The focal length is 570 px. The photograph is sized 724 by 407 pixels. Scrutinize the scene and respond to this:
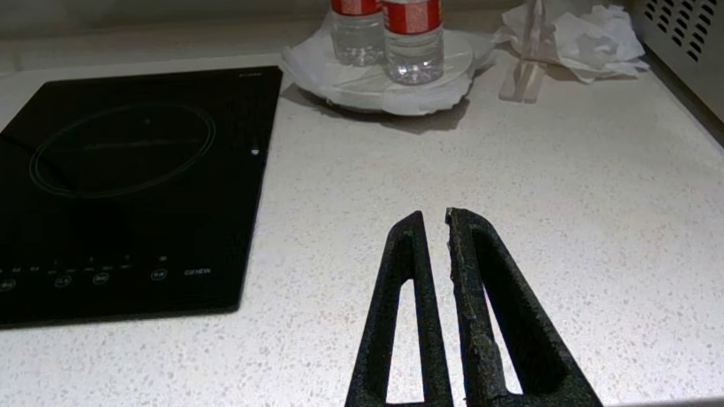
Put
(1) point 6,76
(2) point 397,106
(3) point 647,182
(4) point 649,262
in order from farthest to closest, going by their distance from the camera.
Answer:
(1) point 6,76, (2) point 397,106, (3) point 647,182, (4) point 649,262

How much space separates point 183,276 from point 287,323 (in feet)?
0.333

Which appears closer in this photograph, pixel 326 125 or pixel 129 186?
pixel 129 186

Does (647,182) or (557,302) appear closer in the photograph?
(557,302)

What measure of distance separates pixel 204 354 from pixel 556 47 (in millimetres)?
524

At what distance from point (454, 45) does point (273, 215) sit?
32.3 cm

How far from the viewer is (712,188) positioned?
50.8 cm

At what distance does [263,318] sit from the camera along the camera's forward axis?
42.3 cm

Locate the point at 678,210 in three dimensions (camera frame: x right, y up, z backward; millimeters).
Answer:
(280, -6, -486)

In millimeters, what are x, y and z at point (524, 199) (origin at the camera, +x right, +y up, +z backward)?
(148, 3, -512)

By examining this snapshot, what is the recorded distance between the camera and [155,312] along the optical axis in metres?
0.430

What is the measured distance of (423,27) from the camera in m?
0.601

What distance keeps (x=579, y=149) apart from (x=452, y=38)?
0.738ft

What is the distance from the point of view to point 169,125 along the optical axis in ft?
2.151

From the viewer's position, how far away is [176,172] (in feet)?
1.900

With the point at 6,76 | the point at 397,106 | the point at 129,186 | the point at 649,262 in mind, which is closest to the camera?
the point at 649,262

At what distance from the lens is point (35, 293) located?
1.497 feet

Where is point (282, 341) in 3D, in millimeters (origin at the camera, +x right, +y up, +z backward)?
(-56, -99, -404)

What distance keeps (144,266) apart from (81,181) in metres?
0.163

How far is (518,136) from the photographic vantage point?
59.4cm

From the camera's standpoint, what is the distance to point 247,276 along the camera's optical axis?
0.460 metres

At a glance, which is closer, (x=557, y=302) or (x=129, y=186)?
(x=557, y=302)

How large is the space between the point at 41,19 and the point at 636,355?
2.674ft
